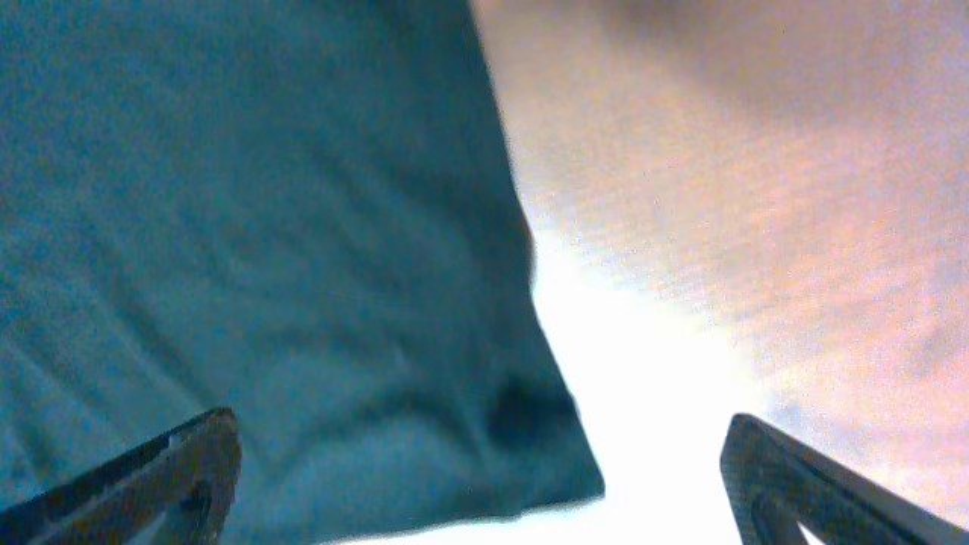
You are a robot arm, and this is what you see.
What is the projected distance from the fingertips to the black fabric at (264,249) along the approach direction? In inches, please. Number only.
Answer:
4.9
Would the gripper have to move left or right to meet the black fabric?
Answer:
left
